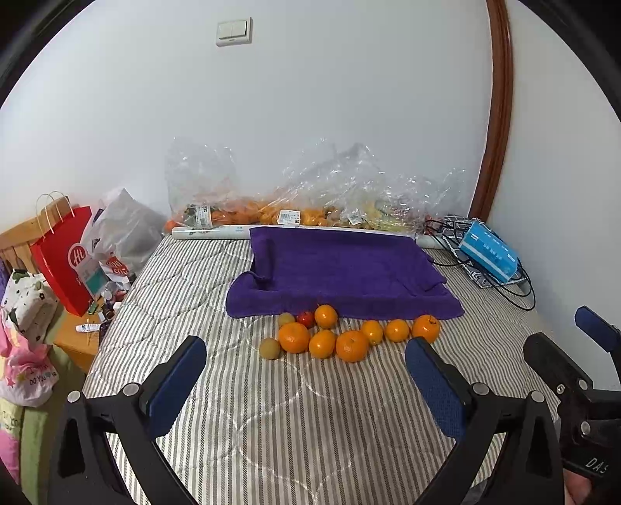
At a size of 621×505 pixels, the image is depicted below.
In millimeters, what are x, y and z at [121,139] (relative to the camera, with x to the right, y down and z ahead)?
(-528, -374, 452)

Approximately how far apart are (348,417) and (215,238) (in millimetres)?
455

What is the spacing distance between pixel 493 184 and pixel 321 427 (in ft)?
2.77

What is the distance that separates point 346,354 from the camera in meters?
0.28

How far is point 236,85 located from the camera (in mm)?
433

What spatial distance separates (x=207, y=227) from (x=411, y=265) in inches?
17.83

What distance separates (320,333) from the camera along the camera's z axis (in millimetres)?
296

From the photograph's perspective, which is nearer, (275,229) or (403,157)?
(275,229)

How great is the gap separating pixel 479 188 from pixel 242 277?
80.0 centimetres

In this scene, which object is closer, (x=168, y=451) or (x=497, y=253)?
(x=168, y=451)

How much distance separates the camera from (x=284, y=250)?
484 millimetres

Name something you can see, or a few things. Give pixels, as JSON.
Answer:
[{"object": "clear bags", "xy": [310, 209]}]

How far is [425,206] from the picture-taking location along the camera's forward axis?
1.811ft

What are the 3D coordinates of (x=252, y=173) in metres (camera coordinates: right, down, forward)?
(-0.138, -0.249, 0.573)

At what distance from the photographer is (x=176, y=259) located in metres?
0.46

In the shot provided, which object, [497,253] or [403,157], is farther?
[403,157]

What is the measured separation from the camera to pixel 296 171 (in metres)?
0.55

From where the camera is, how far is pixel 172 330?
1.023 ft
